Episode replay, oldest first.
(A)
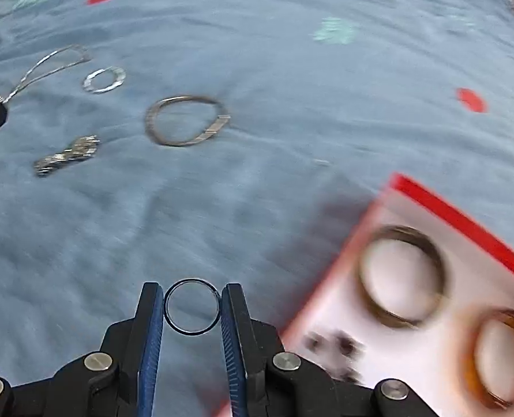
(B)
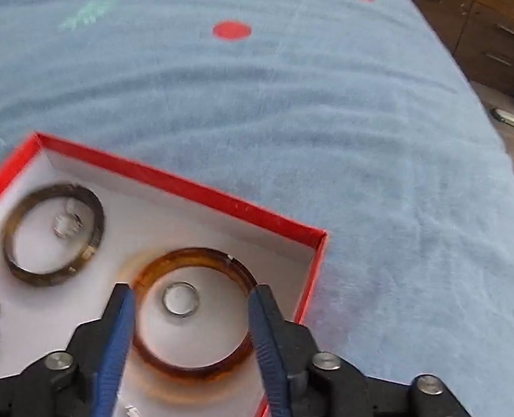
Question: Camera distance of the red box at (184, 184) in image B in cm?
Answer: Around 19.5 centimetres

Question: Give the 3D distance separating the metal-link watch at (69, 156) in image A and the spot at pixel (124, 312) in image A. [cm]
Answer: Around 15.1 centimetres

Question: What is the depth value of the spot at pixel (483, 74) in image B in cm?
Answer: Around 132.1 centimetres

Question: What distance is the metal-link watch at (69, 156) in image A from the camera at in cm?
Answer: Around 26.9 centimetres

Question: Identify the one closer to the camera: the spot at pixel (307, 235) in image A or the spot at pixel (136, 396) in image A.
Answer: The spot at pixel (136, 396) in image A

